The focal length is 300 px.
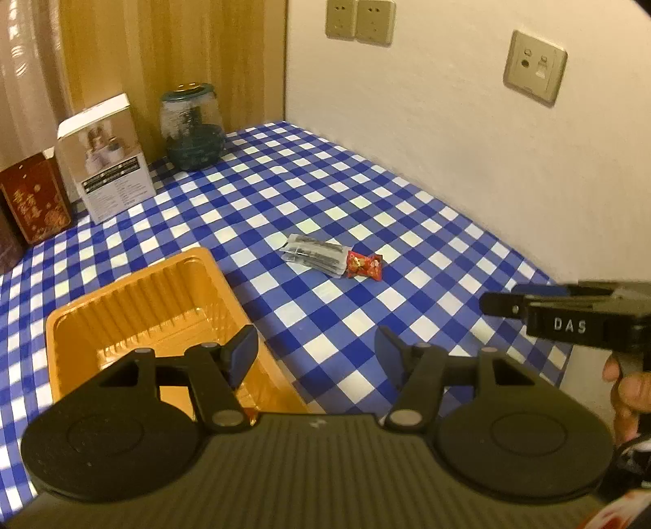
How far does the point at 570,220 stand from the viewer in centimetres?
33.0

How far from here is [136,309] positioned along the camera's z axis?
28.3 centimetres

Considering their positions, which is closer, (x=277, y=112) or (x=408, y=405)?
(x=408, y=405)

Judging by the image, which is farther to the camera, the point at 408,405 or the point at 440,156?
the point at 440,156

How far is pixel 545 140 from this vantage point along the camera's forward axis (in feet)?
1.036

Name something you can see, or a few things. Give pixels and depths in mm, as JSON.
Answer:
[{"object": "orange plastic tray", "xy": [134, 301], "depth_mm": 279}, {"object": "green lid", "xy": [178, 95], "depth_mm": 432}, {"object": "small red wrapped candy", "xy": [365, 266], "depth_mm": 365}, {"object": "white carton", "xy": [103, 156], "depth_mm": 371}]

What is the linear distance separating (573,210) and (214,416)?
1.565ft

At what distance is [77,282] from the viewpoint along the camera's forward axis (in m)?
0.336

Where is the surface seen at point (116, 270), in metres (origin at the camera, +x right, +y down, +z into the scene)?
(-0.283, 0.015, 0.360)

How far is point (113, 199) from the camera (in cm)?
42.5

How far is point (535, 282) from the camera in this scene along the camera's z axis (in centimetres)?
38.2

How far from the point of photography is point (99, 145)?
355 mm

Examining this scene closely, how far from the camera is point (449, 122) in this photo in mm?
438

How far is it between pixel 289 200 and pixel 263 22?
1.408 feet

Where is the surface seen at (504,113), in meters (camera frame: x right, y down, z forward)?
(0.270, -0.215, 0.352)

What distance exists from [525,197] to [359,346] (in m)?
0.336

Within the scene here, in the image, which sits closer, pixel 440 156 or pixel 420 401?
pixel 420 401

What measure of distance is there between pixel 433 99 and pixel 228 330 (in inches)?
18.26
